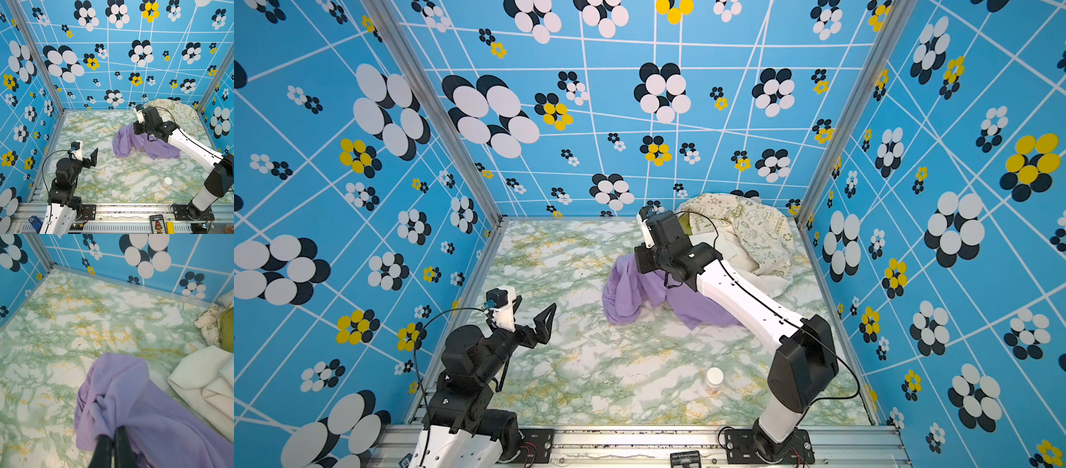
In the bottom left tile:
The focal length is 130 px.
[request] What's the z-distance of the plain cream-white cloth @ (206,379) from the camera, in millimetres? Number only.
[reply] 287
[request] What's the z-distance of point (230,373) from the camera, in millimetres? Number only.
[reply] 259
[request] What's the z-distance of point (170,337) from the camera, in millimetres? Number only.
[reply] 371
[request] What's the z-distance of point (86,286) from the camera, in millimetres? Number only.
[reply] 494
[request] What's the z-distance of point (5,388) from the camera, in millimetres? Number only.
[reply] 381
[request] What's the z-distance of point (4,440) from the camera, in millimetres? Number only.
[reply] 326
